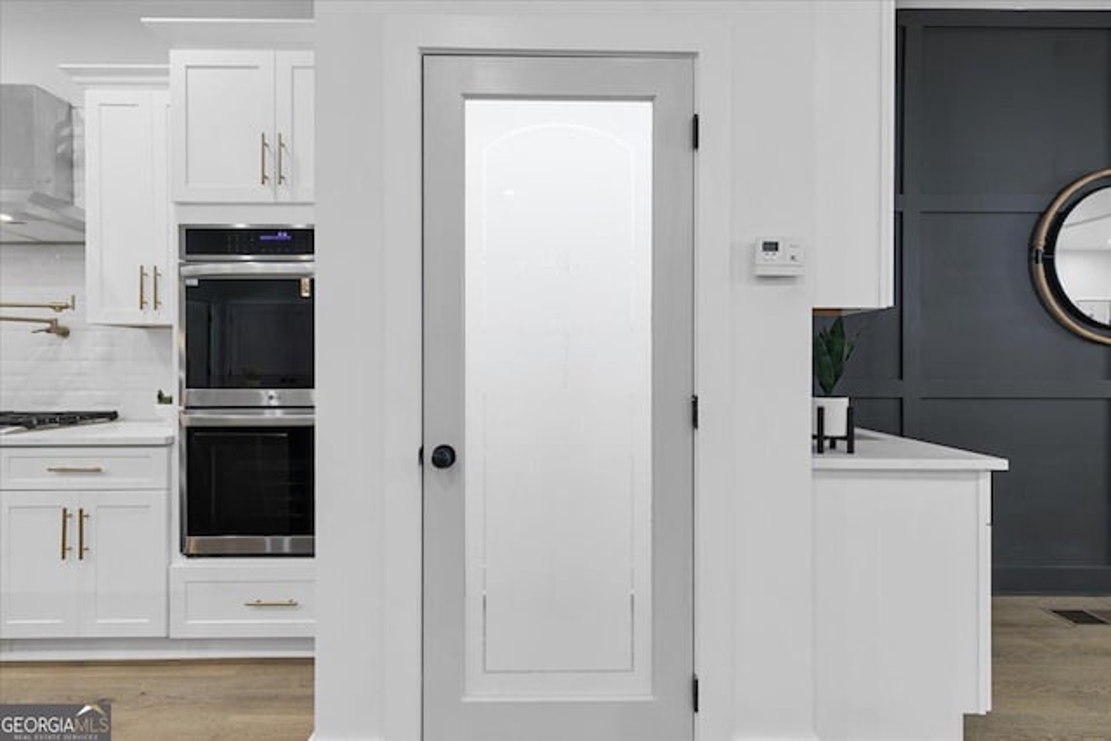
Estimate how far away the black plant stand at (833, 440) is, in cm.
260.5
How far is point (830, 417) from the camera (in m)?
2.619
